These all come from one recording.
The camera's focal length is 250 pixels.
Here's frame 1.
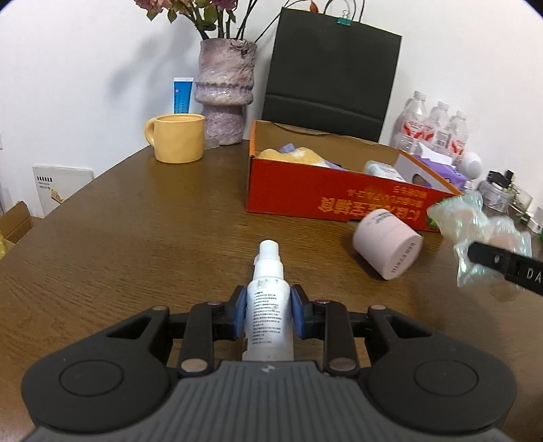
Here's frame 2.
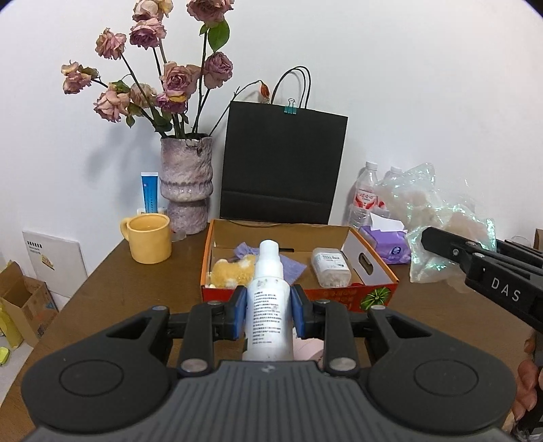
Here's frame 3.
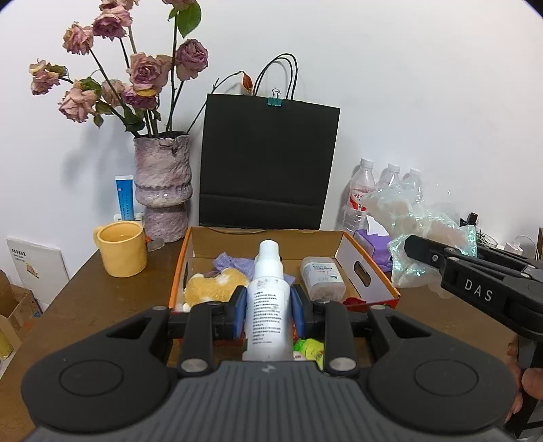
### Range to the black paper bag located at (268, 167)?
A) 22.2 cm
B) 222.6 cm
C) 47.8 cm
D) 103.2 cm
C

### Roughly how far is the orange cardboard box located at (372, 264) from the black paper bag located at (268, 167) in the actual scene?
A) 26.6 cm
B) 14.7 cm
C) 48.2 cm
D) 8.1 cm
A

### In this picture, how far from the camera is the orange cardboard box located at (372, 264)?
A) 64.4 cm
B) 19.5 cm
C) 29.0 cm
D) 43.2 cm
D

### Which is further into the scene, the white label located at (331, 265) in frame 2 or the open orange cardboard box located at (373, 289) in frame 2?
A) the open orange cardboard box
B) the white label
B

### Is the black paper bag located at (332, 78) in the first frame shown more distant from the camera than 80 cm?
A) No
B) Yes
A

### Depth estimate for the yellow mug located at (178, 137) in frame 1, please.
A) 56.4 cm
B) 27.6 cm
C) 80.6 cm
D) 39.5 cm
D

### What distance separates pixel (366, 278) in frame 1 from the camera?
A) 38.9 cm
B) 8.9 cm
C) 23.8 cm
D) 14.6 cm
C

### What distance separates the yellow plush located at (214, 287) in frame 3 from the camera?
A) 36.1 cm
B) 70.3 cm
A

